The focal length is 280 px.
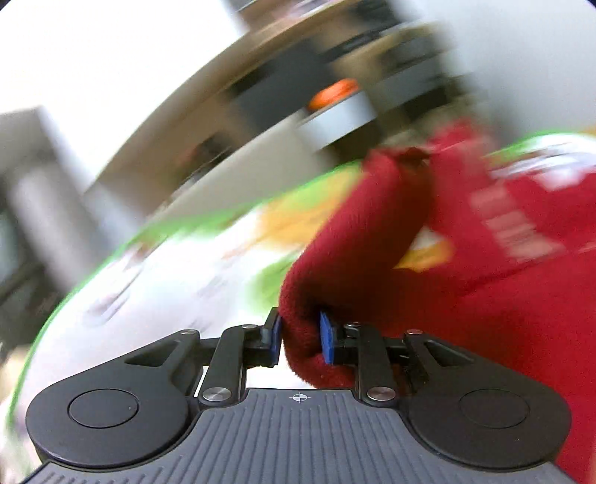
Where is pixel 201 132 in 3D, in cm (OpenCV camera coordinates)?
(-69.8, -81.5, 178.6)

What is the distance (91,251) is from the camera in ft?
6.62

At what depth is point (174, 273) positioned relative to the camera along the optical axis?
48.8 cm

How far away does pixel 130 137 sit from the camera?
4.777ft

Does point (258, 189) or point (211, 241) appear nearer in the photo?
point (211, 241)

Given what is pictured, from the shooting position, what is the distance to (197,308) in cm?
43.9

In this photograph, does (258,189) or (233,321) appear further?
(258,189)

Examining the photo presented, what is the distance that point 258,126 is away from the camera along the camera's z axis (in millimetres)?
1645

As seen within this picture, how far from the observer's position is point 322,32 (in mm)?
1372

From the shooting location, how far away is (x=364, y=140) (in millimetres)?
1339

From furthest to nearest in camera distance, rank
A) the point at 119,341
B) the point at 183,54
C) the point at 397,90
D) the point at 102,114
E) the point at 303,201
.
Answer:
the point at 102,114 → the point at 183,54 → the point at 397,90 → the point at 303,201 → the point at 119,341

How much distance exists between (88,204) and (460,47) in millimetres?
3116

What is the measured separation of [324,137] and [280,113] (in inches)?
19.23

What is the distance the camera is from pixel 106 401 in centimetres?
4.8

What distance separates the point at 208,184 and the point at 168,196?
0.80 m

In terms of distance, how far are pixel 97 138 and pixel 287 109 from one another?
1.31 m

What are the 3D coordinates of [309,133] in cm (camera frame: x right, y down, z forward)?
(4.6, -54.8, 127.1)

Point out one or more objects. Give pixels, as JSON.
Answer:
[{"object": "red fleece garment", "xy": [465, 268]}]
